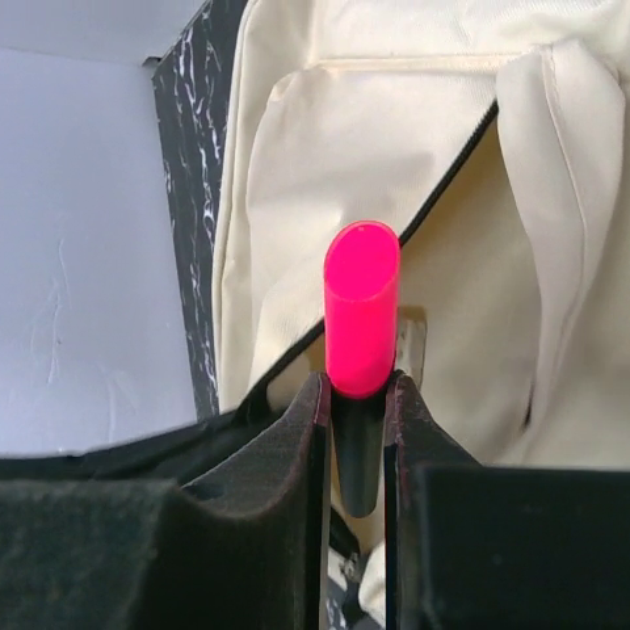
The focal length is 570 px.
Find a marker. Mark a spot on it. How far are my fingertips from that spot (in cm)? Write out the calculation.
Where the fingertips would meet: at (363, 388), depth ≈ 14.9 cm
Marker: at (362, 252), depth ≈ 11.8 cm
Ahead = object depth - fingertip depth = 11.8 - 14.9 = -3.1 cm
Right of the fingertips ≈ 0.1 cm
Down from the fingertips ≈ -3.2 cm
Straight-line distance = √(ahead² + right² + down²) = √((-3.1)² + 0.1² + (-3.2)²) = 4.5 cm
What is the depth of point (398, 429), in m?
0.101
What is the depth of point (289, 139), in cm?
26.5
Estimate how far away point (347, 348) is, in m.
0.123
